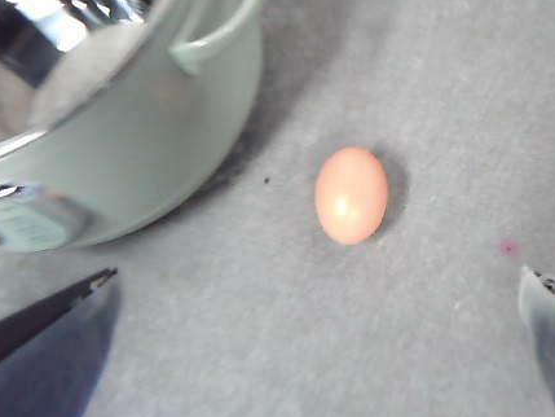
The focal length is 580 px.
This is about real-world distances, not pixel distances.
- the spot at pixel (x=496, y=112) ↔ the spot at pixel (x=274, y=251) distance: 16.5 cm.
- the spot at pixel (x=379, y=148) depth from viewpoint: 37.1 cm.
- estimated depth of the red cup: Can't see any red cup.
